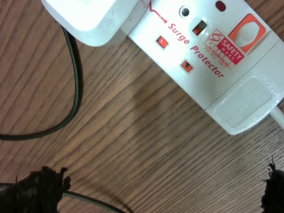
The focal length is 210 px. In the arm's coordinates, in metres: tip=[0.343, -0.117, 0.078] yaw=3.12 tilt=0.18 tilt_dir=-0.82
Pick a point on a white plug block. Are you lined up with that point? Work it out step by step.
White plug block: pixel (88, 10)
Where the gripper would land: (179, 113)
Gap right in the picture ~ -0.043 m
Gap up in the picture ~ 0.073 m
Picture right, in the arm's axes = (cos(yaw), sin(yaw)) = (cos(3.12), sin(3.12)) = (-1.000, 0.022)
Picture up, in the arm's axes = (-sin(yaw), cos(yaw)) = (-0.022, -1.000)
Move = gap right * picture right + gap up * picture up = -0.043 * (-1.000, 0.022) + 0.073 * (-0.022, -1.000) = (0.041, -0.074) m
Target = tip + move = (0.343, -0.117) + (0.041, -0.074) = (0.384, -0.191) m
Distance to move = sqrt(0.041**2 + (-0.074)**2) = 0.085 m
Lined up (within 0.02 m)? 0.085 >= 0.02, so no
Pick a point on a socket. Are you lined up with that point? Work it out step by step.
Socket: pixel (221, 50)
Where the gripper would land: (179, 113)
Gap right in the picture ~ 0.026 m
Gap up in the picture ~ 0.054 m
Picture right, in the arm's axes = (cos(yaw), sin(yaw)) = (cos(3.12), sin(3.12)) = (-1.000, 0.022)
Picture up, in the arm's axes = (-sin(yaw), cos(yaw)) = (-0.022, -1.000)
Move = gap right * picture right + gap up * picture up = 0.026 * (-1.000, 0.022) + 0.054 * (-0.022, -1.000) = (-0.027, -0.053) m
Target = tip + move = (0.343, -0.117) + (-0.027, -0.053) = (0.316, -0.170) m
Distance to move = sqrt((-0.027)**2 + (-0.053)**2) = 0.059 m
Lined up (within 0.02 m)? 0.059 >= 0.02, so no
